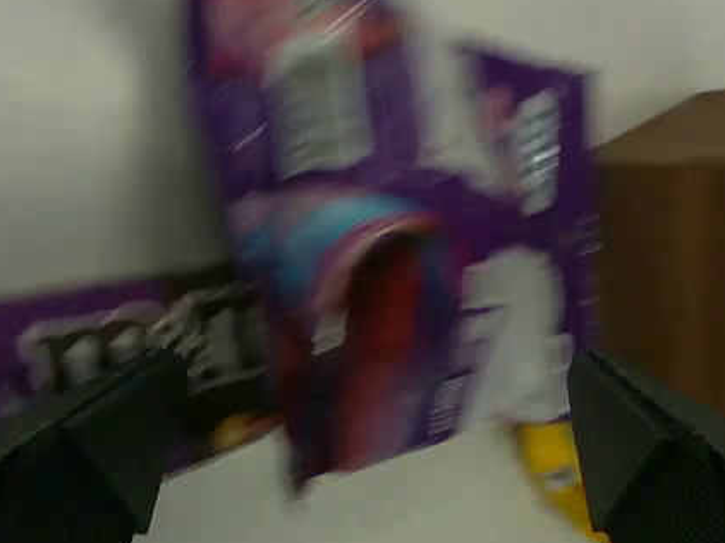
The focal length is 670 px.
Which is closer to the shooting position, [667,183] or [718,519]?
[718,519]

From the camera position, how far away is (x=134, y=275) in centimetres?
16.9

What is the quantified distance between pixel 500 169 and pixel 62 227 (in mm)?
147

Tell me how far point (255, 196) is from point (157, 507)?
9.1cm

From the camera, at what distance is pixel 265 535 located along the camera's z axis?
8.05 inches

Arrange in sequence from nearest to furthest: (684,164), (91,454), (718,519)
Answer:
(718,519) < (91,454) < (684,164)

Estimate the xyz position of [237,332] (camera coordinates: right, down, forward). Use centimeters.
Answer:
(-3.1, 1.5, 16.8)

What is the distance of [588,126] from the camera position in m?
0.266

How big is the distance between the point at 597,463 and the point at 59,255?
126 mm

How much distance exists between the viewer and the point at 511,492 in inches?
10.80

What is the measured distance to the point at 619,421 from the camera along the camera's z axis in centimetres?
11.3

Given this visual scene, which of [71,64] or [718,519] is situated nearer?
[718,519]

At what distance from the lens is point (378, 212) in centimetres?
15.4

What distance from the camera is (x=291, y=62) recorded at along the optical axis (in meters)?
0.153

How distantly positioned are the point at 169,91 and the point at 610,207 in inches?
7.00

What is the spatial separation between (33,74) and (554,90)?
178 mm

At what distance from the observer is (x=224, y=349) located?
166mm

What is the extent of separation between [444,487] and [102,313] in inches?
5.92

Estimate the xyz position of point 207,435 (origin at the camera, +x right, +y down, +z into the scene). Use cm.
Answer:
(-3.8, 4.0, 16.5)

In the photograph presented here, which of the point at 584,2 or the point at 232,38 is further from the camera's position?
the point at 584,2

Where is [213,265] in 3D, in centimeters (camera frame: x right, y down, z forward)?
(-3.8, -0.2, 17.6)

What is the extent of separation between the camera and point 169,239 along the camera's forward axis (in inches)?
6.80

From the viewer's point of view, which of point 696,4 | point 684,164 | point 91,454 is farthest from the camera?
point 696,4
